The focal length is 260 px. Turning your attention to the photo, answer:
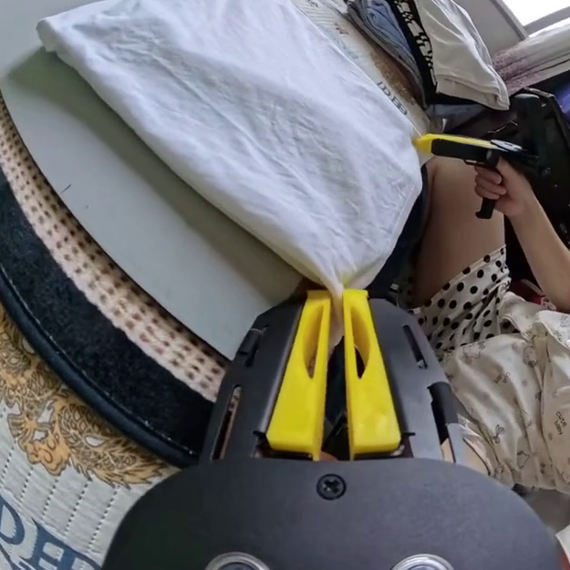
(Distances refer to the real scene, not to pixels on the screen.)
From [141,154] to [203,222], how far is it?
108 millimetres

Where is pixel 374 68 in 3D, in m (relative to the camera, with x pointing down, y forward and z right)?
(-0.834, 0.735, 0.297)

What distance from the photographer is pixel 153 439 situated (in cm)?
21.0

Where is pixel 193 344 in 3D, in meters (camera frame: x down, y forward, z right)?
(0.062, 0.265, -0.098)

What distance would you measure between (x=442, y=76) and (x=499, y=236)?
69.4 cm

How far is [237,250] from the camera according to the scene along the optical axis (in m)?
0.300

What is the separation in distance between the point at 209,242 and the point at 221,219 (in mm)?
31

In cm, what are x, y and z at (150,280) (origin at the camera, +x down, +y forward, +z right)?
(-0.5, 24.8, -13.9)

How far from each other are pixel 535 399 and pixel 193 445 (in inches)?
28.31

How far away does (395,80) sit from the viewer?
0.813 meters

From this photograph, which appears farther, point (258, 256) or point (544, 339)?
point (544, 339)

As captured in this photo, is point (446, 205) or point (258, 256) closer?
point (258, 256)

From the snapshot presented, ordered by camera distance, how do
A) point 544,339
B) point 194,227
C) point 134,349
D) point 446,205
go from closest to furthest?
point 134,349 < point 194,227 < point 544,339 < point 446,205

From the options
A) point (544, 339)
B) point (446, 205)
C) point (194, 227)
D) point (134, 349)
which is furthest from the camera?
point (446, 205)

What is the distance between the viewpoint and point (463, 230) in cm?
70.4

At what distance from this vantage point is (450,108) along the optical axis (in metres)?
0.820

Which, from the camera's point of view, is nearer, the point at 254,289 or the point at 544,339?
the point at 254,289

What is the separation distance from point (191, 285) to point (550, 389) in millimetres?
745

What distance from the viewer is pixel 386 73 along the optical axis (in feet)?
2.570

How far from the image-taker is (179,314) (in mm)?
258

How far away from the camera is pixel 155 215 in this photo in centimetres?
25.3

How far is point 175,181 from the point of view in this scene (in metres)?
0.266

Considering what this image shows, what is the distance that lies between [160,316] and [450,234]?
0.854m
